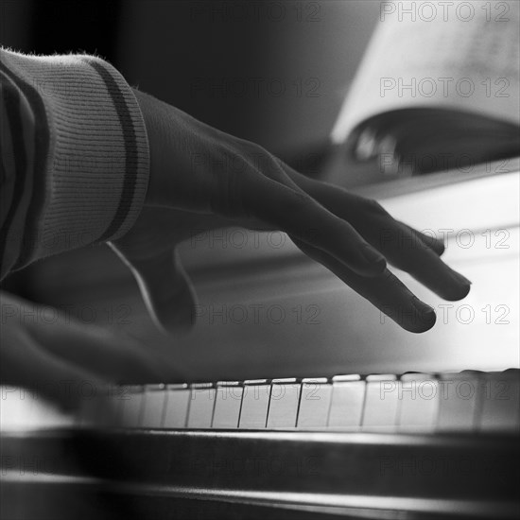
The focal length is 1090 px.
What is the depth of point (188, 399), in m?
0.846
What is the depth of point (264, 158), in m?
0.863
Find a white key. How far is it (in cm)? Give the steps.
Position in the image: (458, 402)
Edge pixels: (454, 430), (460, 372)
Apparent span = √((460 − 454)² + (430 − 372)²) = 58 px
Actual span ≈ 3.6 cm
Distance = focal length × actual span ÷ apparent span = 1090 × 3.6 ÷ 58 = 67.7 cm
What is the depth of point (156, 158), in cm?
83.7
